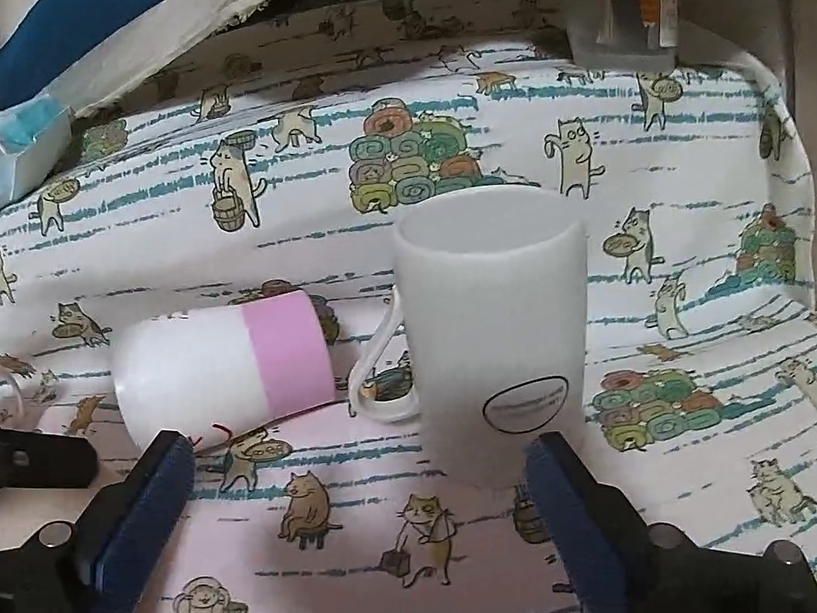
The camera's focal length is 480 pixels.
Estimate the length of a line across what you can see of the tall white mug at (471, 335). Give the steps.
Actual size ≈ 8.3 cm
Opposite edges: (375, 332), (584, 339)
Size in pixels = √((584 - 375)² + (339 - 332)²) = 209 px
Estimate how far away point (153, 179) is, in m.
0.257
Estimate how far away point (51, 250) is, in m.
0.265
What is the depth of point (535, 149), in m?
0.250
